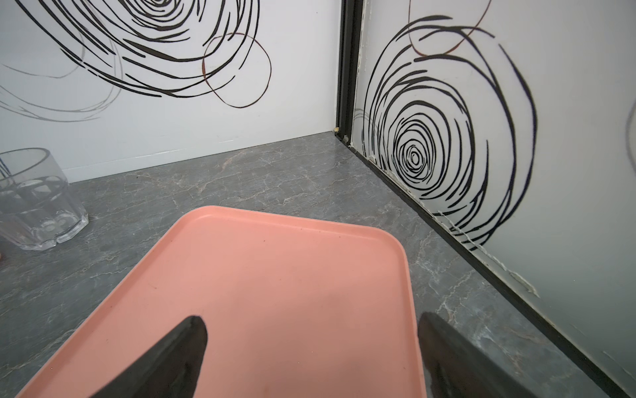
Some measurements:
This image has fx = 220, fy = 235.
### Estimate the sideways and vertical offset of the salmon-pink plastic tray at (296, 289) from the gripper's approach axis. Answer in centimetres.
Left 1.2 cm; down 8.6 cm

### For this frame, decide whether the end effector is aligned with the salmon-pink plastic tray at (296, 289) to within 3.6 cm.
Nope

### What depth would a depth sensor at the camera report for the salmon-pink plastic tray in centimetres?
21.8 cm

